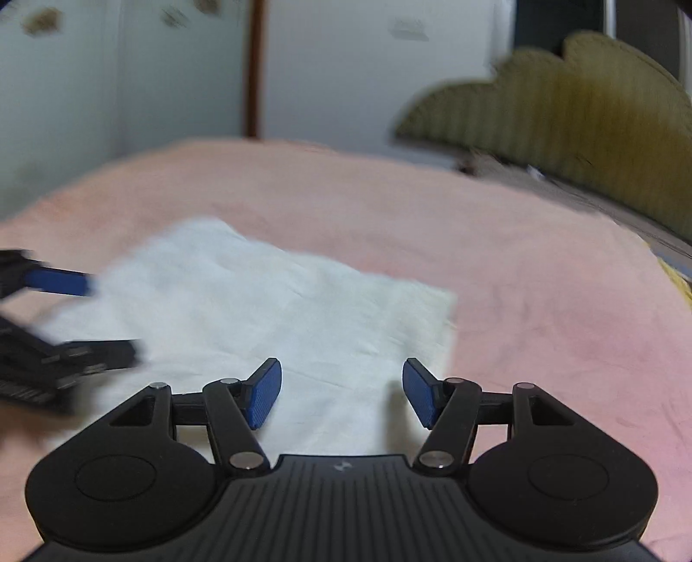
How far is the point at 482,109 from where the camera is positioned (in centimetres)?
115.0

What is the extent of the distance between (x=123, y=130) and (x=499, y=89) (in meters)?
1.49

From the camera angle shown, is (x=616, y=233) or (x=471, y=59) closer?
(x=616, y=233)

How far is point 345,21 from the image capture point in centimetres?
112.8

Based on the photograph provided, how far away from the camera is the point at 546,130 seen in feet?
3.54

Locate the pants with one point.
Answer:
(446, 303)

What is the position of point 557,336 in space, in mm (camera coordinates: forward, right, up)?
(275, 213, -45)

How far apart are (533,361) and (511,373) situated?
0.102ft

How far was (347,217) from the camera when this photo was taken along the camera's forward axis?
43.7 centimetres

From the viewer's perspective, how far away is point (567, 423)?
0.07 metres

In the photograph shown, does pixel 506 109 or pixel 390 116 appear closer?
pixel 506 109

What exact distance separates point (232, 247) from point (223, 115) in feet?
4.54

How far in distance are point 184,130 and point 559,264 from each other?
4.605 ft

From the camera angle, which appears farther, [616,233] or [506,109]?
[506,109]

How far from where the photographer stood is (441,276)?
344 mm

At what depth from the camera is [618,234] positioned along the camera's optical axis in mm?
547

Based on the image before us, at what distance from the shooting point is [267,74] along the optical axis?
1.38 metres

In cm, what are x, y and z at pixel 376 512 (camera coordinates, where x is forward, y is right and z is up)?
(4.4, 0.5, -3.6)
